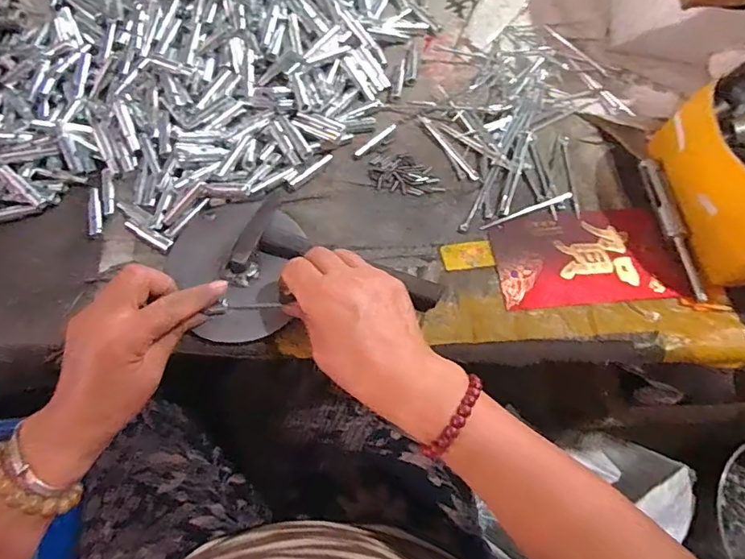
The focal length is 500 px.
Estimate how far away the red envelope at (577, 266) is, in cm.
43.4
